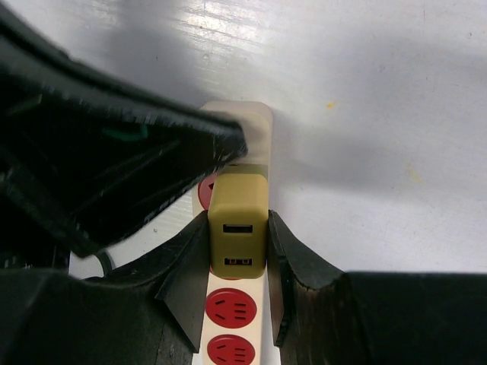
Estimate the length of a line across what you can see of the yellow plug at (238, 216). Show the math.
True span: about 5.1 cm
Endpoints: (238, 172), (238, 277)
Span in pixels = 277 - 172 = 105 px
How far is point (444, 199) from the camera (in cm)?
18.3
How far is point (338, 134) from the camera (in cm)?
17.2
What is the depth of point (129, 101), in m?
0.105
